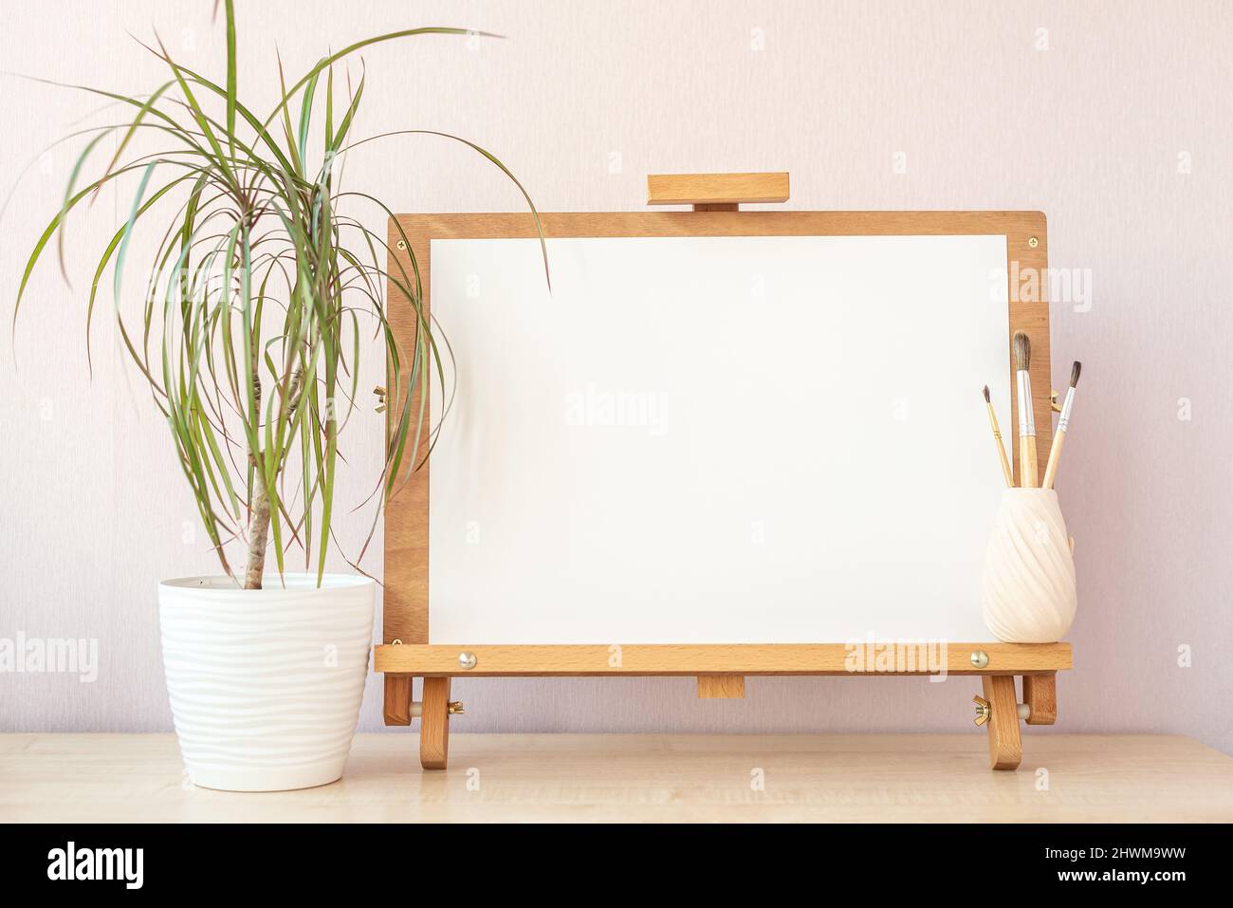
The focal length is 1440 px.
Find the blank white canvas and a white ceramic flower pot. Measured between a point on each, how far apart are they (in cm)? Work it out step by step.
Blank white canvas: at (715, 438), depth ≈ 106.1 cm
White ceramic flower pot: at (266, 677), depth ≈ 97.8 cm
Gap across the image ≈ 35.1 cm
Depth gap = 106.1 - 97.8 = 8.3 cm
Straight-line distance = √(gap across the image² + depth gap²) = √(35.1² + 8.3²) = 36.1 cm
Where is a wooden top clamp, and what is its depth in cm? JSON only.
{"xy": [715, 190], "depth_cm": 105.3}
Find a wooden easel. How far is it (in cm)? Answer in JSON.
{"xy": [704, 657], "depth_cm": 102.8}
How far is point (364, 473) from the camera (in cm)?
119.8
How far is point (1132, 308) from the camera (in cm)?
120.4
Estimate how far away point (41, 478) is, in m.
1.20
